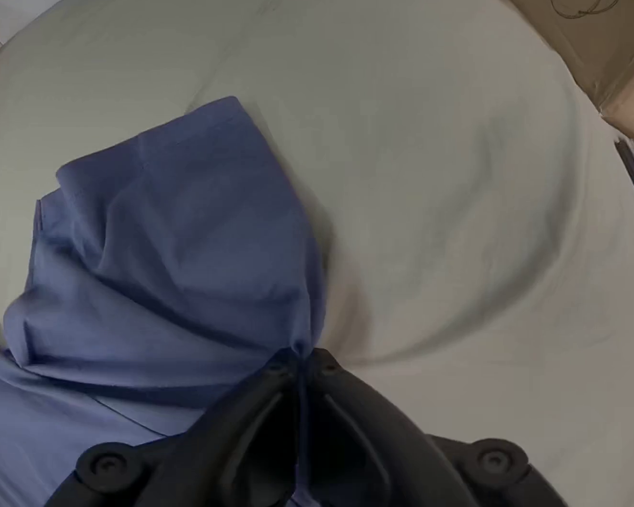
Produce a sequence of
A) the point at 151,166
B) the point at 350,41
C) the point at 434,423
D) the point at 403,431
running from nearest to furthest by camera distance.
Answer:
the point at 403,431, the point at 434,423, the point at 151,166, the point at 350,41

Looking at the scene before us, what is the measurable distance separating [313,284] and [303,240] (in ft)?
0.061

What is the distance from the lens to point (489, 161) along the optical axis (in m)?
0.129

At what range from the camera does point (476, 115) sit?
0.139 m

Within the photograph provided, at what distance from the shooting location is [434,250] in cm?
11.4

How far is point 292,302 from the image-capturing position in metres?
0.112

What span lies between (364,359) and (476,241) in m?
0.075

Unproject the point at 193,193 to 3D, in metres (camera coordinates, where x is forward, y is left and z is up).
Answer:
(0.123, 0.061, 0.029)

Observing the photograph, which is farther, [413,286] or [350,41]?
[350,41]

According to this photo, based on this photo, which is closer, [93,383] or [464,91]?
[93,383]

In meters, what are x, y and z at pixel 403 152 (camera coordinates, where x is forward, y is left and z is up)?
(0.127, -0.044, 0.050)

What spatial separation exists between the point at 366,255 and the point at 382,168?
0.044 meters

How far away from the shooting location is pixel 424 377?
101 millimetres

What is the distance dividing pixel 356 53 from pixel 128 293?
0.655 ft

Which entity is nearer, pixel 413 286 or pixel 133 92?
pixel 413 286

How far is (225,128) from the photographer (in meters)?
0.129

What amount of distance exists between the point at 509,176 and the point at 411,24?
15.5cm

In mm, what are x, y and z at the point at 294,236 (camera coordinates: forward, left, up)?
(114, 10, 7)

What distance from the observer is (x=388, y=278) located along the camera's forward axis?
0.362 ft

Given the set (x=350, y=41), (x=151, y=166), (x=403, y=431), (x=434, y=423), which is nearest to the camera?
(x=403, y=431)

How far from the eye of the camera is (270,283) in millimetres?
113

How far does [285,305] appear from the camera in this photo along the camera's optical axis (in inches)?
4.46

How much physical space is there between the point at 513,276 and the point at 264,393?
0.122m
